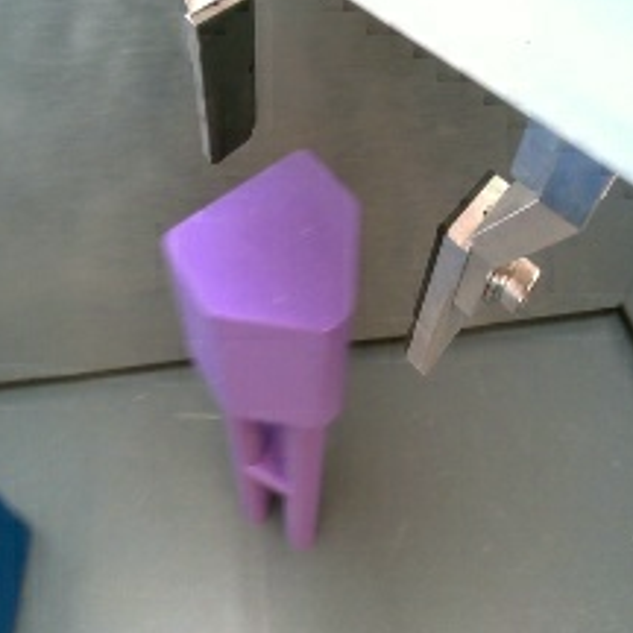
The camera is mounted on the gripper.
### How far does the spot at pixel (523, 194) lie from the point of view of this shot?
approximately 4 inches

### depth from camera for the spot at pixel (285, 133)
approximately 11 inches

### Checking: how far is the spot at pixel (203, 476) from my camera right now?
approximately 10 inches

### Camera-to-spot at pixel (194, 575) range?
approximately 9 inches

### Would you say the spot at pixel (150, 174) sits under 30 inches away from the camera?
yep

### Checking: how far is the spot at pixel (101, 112) from my camera right now?
approximately 10 inches

### Say the depth of the spot at pixel (546, 441).
approximately 11 inches

